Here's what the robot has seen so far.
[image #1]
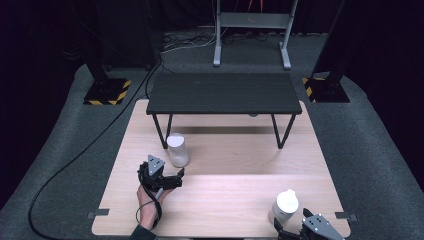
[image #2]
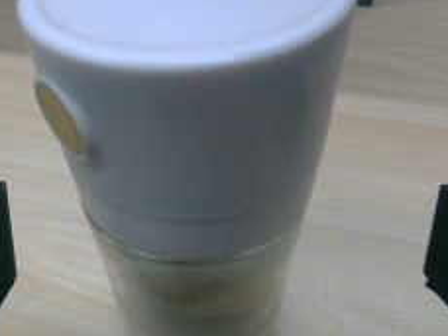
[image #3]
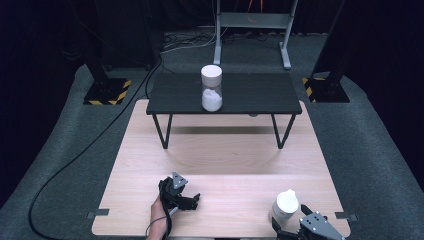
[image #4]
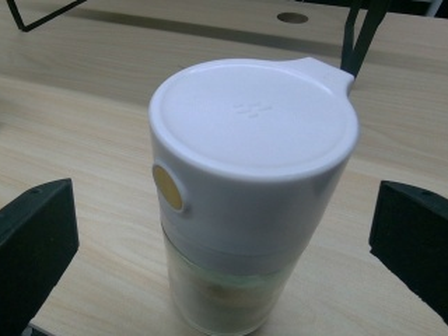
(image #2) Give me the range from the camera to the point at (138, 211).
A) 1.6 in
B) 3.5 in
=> B) 3.5 in
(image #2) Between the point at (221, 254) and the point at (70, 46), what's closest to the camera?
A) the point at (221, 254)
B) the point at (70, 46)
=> B) the point at (70, 46)
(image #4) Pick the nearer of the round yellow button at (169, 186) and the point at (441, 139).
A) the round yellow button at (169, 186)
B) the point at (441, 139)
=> A) the round yellow button at (169, 186)
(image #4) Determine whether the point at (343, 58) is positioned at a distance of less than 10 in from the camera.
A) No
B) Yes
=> A) No
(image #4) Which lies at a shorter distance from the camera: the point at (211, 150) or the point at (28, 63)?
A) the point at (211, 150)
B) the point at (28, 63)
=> A) the point at (211, 150)
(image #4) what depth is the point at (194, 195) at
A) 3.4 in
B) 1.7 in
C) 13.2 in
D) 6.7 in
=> A) 3.4 in
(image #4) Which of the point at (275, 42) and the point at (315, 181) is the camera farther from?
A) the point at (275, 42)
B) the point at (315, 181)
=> A) the point at (275, 42)
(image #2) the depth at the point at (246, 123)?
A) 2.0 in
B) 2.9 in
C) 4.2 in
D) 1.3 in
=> B) 2.9 in
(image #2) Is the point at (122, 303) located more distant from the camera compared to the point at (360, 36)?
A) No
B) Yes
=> A) No
